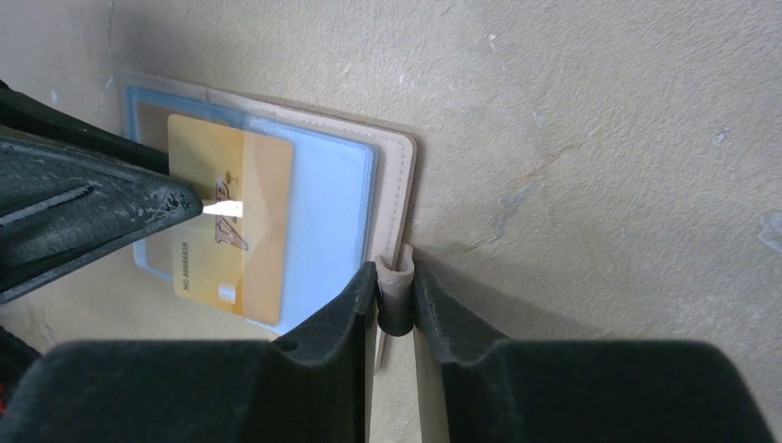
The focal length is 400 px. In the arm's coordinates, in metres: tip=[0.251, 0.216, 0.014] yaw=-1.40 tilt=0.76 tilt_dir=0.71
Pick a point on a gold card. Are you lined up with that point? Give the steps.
Gold card: at (229, 161)
Where the gripper would land if it went straight down: (398, 266)
Error right in the picture ≈ -0.078 m
Error up in the picture ≈ 0.037 m
Picture right, in the arm's axes = (cos(yaw), sin(yaw)) = (cos(-1.40), sin(-1.40)) = (0.170, -0.985)
Picture up, in the arm's axes = (-sin(yaw), cos(yaw)) = (0.985, 0.170)
Move = error right × picture right + error up × picture up = -0.078 × (0.170, -0.985) + 0.037 × (0.985, 0.170) = (0.023, 0.083) m
Target = tip + move = (0.251, 0.216) + (0.023, 0.083) = (0.274, 0.299) m
Length of the move = √(0.023² + 0.083²) = 0.086 m
Lined up (within 0.02 m)? 0.086 ≥ 0.02, so no
